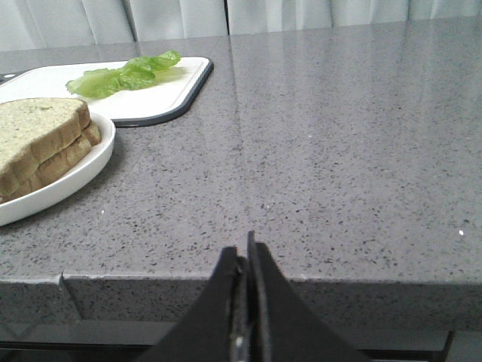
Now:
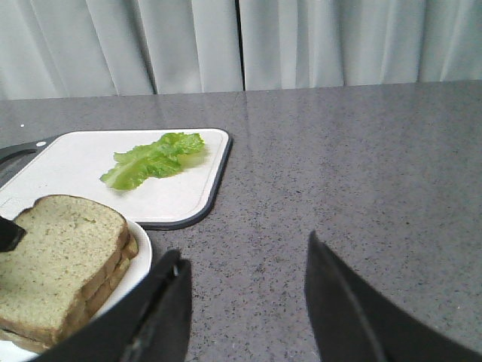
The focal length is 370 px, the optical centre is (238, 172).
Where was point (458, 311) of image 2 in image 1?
[458, 164]
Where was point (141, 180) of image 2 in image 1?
[111, 92]
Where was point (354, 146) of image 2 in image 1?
[342, 63]
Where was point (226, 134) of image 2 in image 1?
[207, 59]
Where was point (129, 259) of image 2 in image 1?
[91, 144]
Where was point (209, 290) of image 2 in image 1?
[179, 165]
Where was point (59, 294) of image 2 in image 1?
[5, 150]
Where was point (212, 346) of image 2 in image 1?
[178, 204]
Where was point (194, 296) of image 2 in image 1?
[162, 170]
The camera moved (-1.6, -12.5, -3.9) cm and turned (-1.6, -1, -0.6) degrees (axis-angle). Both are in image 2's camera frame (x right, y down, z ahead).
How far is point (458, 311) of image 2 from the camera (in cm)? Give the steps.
Same point in image 1: (458, 164)
Lens distortion: small
Corrected for the turn = (458, 164) rotated by (1.6, 1, 0.6) degrees = (467, 156)
Shift in y = 156 − 311 = -155 px
Pixels from centre = 156 − 172 = -16 px
Depth = (focal length × move down − pixels from centre × move ahead) / shift = (370 × (-12.5) − (-16) × (-3.9)) / (-155) = (-4625 − 62.4) / (-155) = -4687.4 / (-155) = 30.2 cm
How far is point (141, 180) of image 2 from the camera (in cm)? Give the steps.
Same point in image 1: (111, 92)
Lens distortion: small
Corrected for the turn = (111, 92) rotated by (1.6, 1, 0.6) degrees = (118, 80)
Shift in y = 80 − 180 = -100 px
Pixels from centre = 80 − 172 = -92 px
Depth = (focal length × move down − pixels from centre × move ahead) / shift = (370 × (-12.5) − (-92) × (-3.9)) / (-100) = (-4625 − 358.8) / (-100) = -4983.8 / (-100) = 49.8 cm
